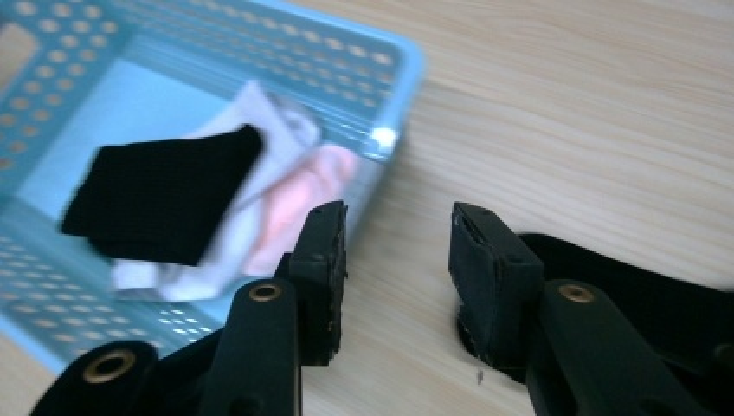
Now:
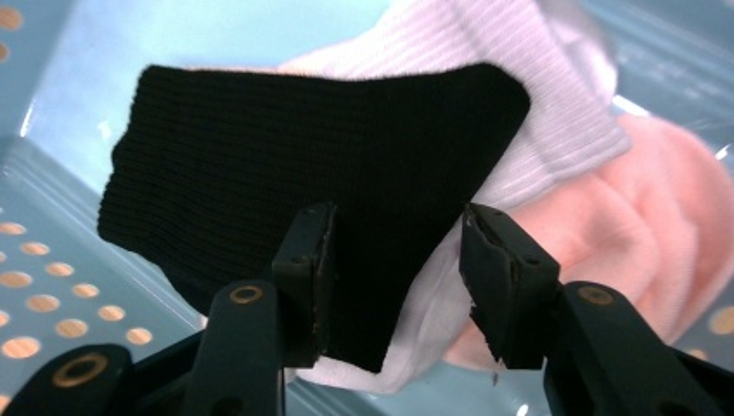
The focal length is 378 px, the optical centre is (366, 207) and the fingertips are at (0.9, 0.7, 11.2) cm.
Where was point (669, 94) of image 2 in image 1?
[346, 137]
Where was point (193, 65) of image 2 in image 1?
[125, 143]
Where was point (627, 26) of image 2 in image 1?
[324, 111]
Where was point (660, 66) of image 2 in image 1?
[341, 126]
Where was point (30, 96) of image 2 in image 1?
[27, 174]
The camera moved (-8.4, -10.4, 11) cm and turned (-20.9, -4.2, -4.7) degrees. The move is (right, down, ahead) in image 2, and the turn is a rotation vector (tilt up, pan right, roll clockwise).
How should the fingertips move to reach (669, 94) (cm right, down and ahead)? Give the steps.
In image 1: (346, 137)
Lens distortion: small
With the camera's turn undone = (346, 137) rotated by (20.9, 4.2, 4.7) degrees = (386, -24)
Disparity in x = 386 - 669 = -283 px
Pixels from centre = 386 - 366 = 20 px
Depth = (focal length * move right - pixels from centre * move ahead) / disparity = (378 * (-8.4) - 20 * 11) / (-283) = (-3175.2 - 220) / (-283) = -3395.2 / (-283) = 12.0 cm
Right of the camera = (x - centre x) * depth / focal length = (669 - 366) * 12.0 / 378 = 9.6 cm
Down from the camera = (y - centre y) * depth / focal length = (94 - 207) * 12.0 / 378 = -3.6 cm
From the fingertips = (right, down, depth) - fingertips = (9.6, -3.6, 12.0) - (0.9, 0.7, 11.2) = (8.7, -4.3, 0.8) cm
Would the fingertips close on that exact spot? no
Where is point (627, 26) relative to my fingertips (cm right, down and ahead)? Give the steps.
In image 1: (324, 111)
Lens distortion: small
With the camera's turn undone = (324, 111) rotated by (20.9, 4.2, 4.7) degrees = (363, -61)
Disparity in x = 363 - 627 = -264 px
Pixels from centre = 363 - 366 = -3 px
Depth = (focal length * move right - pixels from centre * move ahead) / disparity = (378 * (-8.4) - (-3) * 11) / (-264) = (-3175.2 - (-33)) / (-264) = -3142.2 / (-264) = 11.9 cm
Right of the camera = (x - centre x) * depth / focal length = (627 - 366) * 11.9 / 378 = 8.2 cm
Down from the camera = (y - centre y) * depth / focal length = (26 - 207) * 11.9 / 378 = -5.7 cm
From the fingertips = (right, down, depth) - fingertips = (8.2, -5.7, 11.9) - (0.9, 0.7, 11.2) = (7.3, -6.4, 0.7) cm
Would the fingertips close on that exact spot? no
